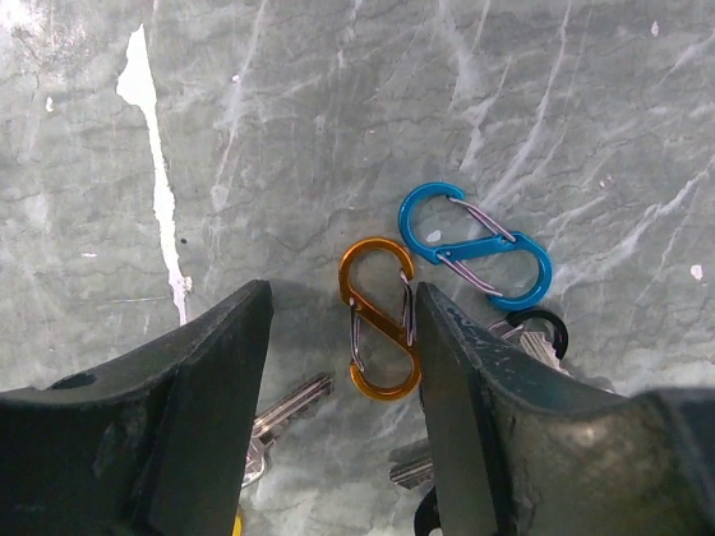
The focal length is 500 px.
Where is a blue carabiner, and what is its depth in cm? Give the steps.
Position in the image: (504, 241)
Opposite edges: (405, 200), (547, 291)
Apparent size = √((547 − 405)² + (291 − 200)²) = 169 px
Real size ≈ 5.1 cm
Depth = focal length × real size / apparent size = 500 × 5.1 / 169 = 15.1 cm
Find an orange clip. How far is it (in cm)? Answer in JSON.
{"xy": [379, 319], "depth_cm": 15.3}
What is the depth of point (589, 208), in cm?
15.2
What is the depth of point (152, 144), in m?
0.145
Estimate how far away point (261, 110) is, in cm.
14.4
